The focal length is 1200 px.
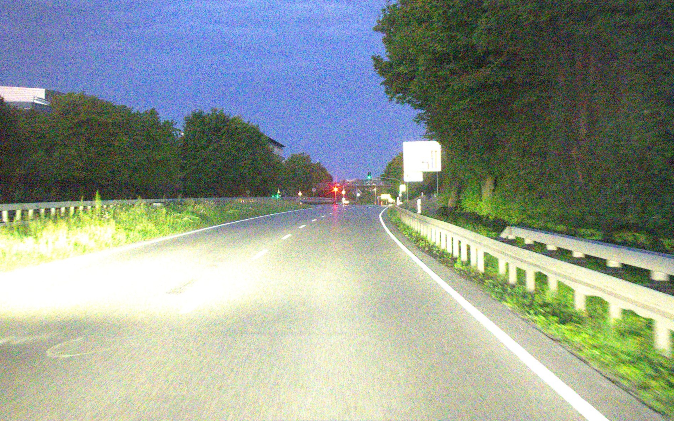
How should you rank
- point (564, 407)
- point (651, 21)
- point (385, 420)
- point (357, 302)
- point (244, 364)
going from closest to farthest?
point (385, 420), point (564, 407), point (244, 364), point (357, 302), point (651, 21)

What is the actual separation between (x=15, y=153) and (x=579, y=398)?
63457 mm

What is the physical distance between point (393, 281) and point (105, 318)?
6.67m

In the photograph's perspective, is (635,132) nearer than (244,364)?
No

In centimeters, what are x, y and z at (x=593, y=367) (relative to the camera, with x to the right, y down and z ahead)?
(225, 139, 1046)

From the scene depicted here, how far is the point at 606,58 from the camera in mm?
25609

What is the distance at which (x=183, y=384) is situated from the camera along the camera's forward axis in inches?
367

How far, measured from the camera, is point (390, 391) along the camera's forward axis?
29.5 ft

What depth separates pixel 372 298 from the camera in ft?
54.7

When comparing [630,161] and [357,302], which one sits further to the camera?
[630,161]

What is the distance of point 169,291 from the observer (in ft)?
58.0

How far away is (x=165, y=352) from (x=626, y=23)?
11170 millimetres

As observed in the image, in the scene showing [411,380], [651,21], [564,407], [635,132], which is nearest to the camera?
[564,407]

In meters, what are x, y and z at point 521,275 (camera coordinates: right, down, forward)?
(3.32, 1.22, 21.37)

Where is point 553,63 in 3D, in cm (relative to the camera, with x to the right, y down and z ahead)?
(465, -303, 2563)

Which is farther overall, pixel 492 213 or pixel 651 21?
pixel 492 213

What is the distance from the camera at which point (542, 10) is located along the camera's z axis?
68.5 feet

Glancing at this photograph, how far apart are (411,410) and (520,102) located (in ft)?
79.1

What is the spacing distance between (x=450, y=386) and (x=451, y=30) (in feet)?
68.4

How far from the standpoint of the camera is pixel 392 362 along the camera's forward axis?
413 inches

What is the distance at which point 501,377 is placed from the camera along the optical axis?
9.76 m

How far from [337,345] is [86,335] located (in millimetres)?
2634

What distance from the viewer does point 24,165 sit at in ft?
247
